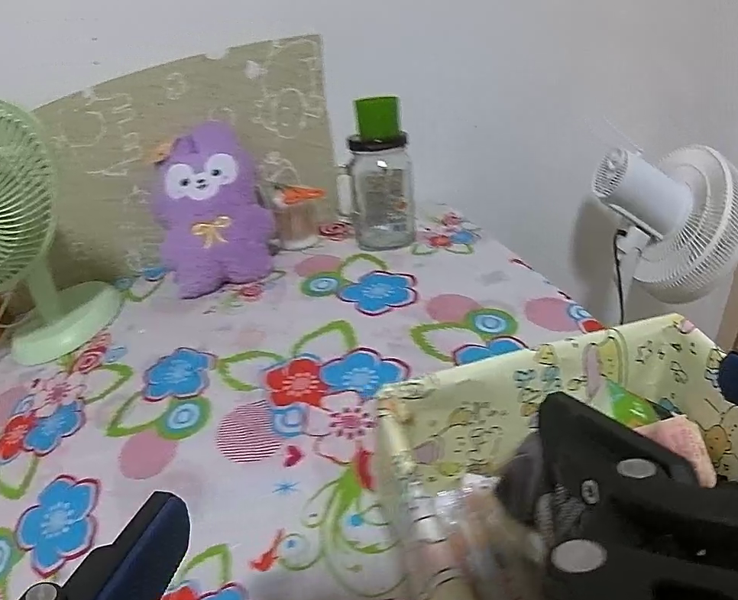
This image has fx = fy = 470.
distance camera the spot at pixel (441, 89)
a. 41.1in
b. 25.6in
b.
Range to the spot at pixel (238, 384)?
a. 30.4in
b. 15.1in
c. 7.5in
b.
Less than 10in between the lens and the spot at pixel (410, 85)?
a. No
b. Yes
a.
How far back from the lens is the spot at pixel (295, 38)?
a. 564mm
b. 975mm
a.
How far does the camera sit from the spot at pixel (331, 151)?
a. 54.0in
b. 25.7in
b.
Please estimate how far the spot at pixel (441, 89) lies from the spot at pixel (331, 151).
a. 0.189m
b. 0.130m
a.
